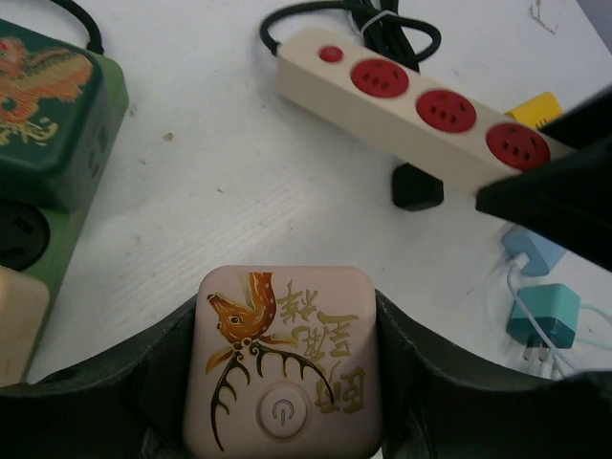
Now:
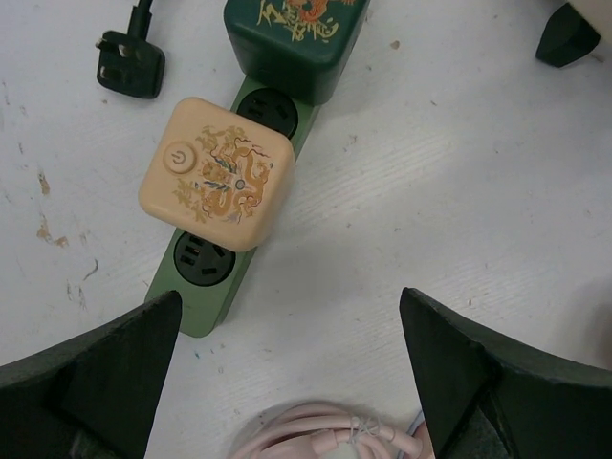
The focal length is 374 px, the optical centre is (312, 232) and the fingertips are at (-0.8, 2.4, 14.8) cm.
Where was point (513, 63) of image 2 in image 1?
[287, 146]
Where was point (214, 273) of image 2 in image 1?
out of view
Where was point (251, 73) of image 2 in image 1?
out of view
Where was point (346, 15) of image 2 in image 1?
[69, 114]
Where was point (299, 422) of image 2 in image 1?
out of view
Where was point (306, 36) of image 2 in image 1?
[13, 140]
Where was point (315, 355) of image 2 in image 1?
out of view
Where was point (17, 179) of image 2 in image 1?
out of view
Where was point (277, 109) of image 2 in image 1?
[16, 223]
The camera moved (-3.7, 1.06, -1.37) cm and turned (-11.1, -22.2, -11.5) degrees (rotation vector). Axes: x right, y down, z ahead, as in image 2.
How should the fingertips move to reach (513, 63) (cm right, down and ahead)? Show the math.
Match in image 1: (287, 146)
Lens distortion: too large to triangulate
Depth by eye ≈ 25.1 cm
Right of the camera ≈ 13.7 cm
Down from the camera ≈ -11.5 cm
Offset = (right, down, depth) - fingertips = (13.7, -11.5, 25.1) - (-0.8, 2.4, 14.8) = (14.5, -13.9, 10.3) cm
Between the fingers? no
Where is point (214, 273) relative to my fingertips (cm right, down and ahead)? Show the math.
Match in image 1: out of view, so can't triangulate
Depth by eye ≈ 22.0 cm
Right of the camera = (x - centre x) · depth / focal length = (214 - 312) · 22.0 / 374 = -5.8 cm
Down from the camera = (y - centre y) · depth / focal length = (273 - 232) · 22.0 / 374 = 2.4 cm
Offset = (right, down, depth) - fingertips = (-5.8, 2.4, 22.0) - (-0.8, 2.4, 14.8) = (-5.0, 0.0, 7.2) cm
Between the fingers? no
